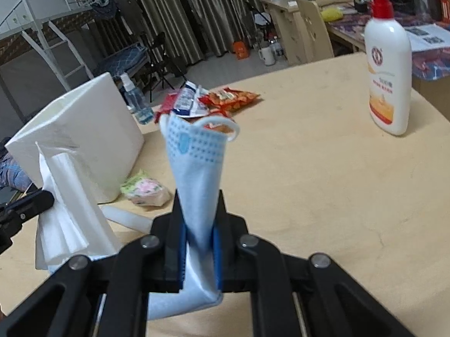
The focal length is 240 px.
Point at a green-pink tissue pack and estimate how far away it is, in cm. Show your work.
Position in the image: (145, 190)
Edges: (137, 205), (155, 179)
Size in pixels = sqrt((155 - 137)**2 + (205 - 179)**2) = 32 px
Actual size ~ 4.2 cm
Depth = focal length * actual size / size in pixels = 240 * 4.2 / 32 = 31.5 cm
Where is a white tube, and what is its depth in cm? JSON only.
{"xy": [124, 219], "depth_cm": 29.4}
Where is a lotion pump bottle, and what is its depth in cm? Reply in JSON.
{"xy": [387, 66], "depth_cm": 18.9}
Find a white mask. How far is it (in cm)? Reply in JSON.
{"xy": [63, 200], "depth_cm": 18.7}
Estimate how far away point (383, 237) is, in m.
0.147
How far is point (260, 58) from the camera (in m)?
2.812
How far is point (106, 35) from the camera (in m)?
3.568
